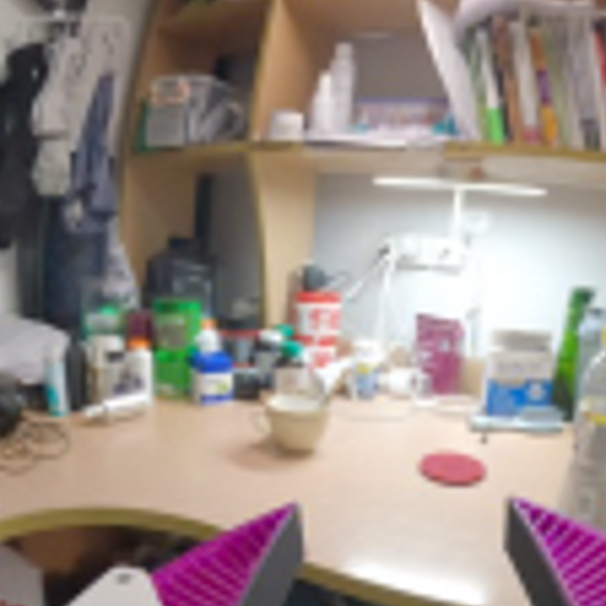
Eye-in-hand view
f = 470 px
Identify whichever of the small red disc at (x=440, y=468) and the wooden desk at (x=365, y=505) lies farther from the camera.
the small red disc

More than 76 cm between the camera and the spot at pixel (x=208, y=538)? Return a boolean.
false

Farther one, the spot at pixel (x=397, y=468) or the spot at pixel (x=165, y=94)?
the spot at pixel (x=165, y=94)

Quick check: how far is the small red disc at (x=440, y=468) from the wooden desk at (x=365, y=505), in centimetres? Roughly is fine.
14 cm

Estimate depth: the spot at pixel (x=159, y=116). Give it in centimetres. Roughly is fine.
96 cm

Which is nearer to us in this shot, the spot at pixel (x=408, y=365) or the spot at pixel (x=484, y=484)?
the spot at pixel (x=484, y=484)

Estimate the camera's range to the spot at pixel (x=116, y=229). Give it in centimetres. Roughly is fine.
103 cm

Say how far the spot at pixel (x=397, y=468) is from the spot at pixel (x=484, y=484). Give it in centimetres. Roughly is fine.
12 cm

